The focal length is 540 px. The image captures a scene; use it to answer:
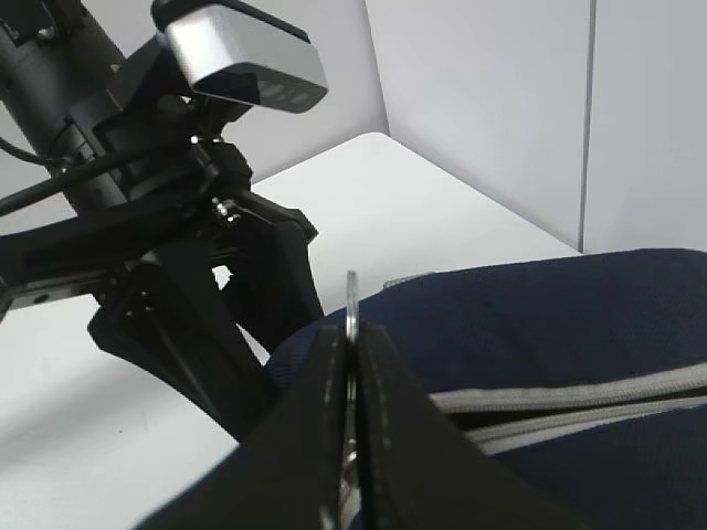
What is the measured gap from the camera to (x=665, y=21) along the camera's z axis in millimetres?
357

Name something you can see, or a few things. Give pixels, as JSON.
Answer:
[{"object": "ring", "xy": [351, 292]}]

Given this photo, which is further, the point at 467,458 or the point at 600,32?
the point at 600,32

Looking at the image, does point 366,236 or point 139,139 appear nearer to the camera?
point 139,139

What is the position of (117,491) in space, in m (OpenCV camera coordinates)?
(-0.192, 0.199, 0.440)

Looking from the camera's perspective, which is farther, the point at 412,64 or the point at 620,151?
the point at 412,64

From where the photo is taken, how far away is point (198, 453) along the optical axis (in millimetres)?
451

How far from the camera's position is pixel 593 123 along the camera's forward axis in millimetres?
452

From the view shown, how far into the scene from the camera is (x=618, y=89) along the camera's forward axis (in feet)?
1.36

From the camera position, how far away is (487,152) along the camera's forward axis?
2.039 ft

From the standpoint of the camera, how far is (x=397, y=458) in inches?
2.75

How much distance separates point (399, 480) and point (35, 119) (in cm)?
23.6

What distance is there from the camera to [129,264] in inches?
8.11

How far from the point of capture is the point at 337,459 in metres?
0.07

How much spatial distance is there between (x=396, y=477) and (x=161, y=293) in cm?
15.8

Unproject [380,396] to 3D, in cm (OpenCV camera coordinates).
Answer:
(0.4, 2.4, 8.6)

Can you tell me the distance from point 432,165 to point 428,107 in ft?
0.25

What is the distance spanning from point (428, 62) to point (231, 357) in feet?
1.80
